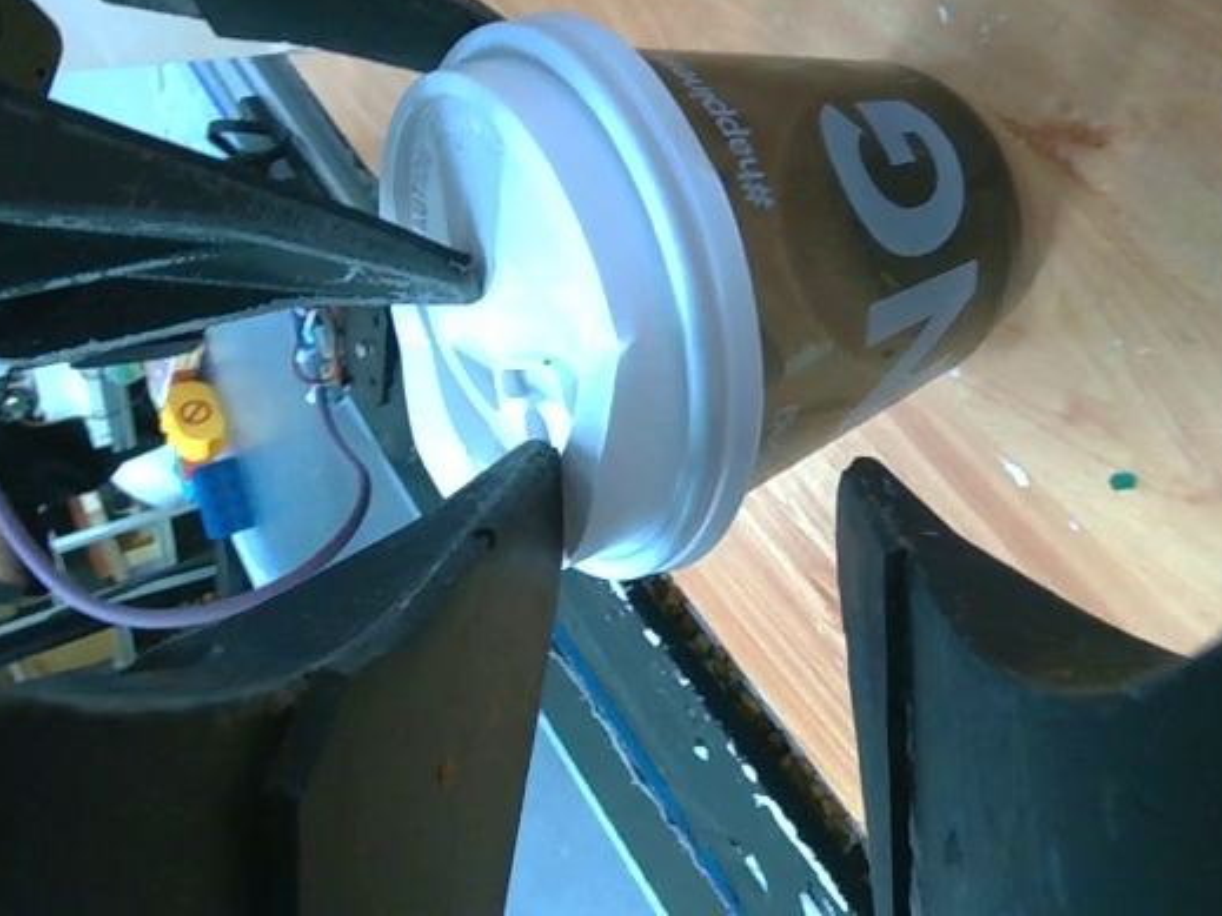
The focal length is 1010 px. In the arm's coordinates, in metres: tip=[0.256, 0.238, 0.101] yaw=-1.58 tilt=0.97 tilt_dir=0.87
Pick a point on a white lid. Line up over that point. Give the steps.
White lid: at (552, 175)
Where the gripper would land: (745, 449)
Gap right in the picture ≈ -0.007 m
Gap up in the picture ≈ 0.044 m
Picture right, in the arm's axes = (cos(yaw), sin(yaw)) = (cos(-1.58), sin(-1.58)) = (-0.009, -1.000)
Picture up, in the arm's axes = (-sin(yaw), cos(yaw)) = (1.000, -0.009)
Move = gap right · picture right + gap up · picture up = -0.007 · (-0.009, -1.000) + 0.044 · (1.000, -0.009) = (0.044, 0.007) m
Target = tip + move = (0.256, 0.238) + (0.044, 0.007) = (0.300, 0.245) m
Length of the move = √(0.044² + 0.007²) = 0.045 m
Lined up already (within 0.02 m)? 0.045 ≥ 0.02, so no
